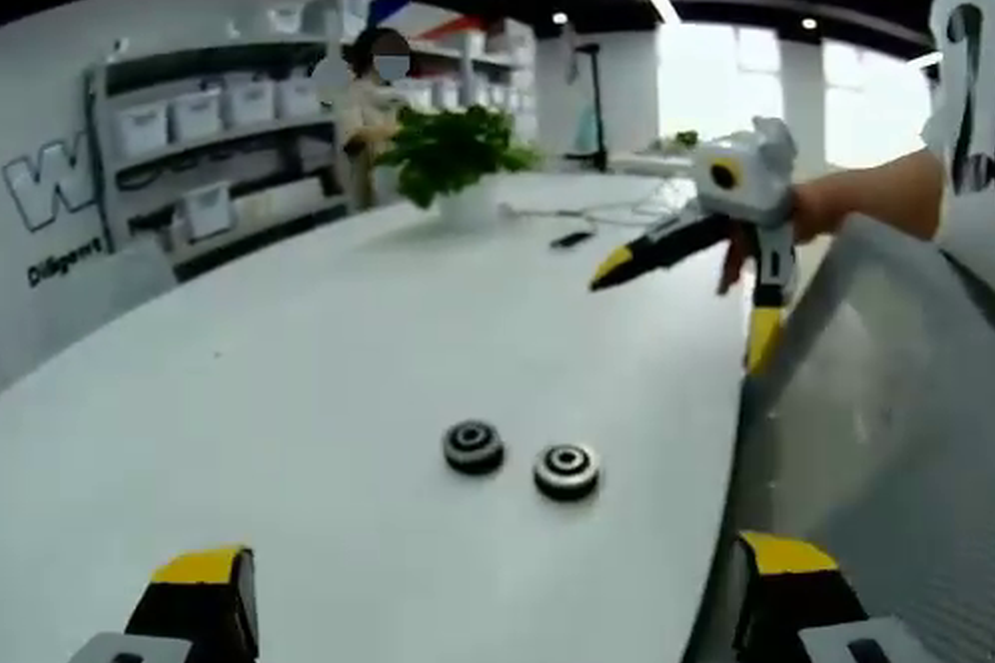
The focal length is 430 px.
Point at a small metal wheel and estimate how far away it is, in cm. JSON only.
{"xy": [472, 446], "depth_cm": 29.0}
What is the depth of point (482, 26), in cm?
349.6
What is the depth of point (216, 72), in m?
1.802
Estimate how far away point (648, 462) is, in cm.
28.1
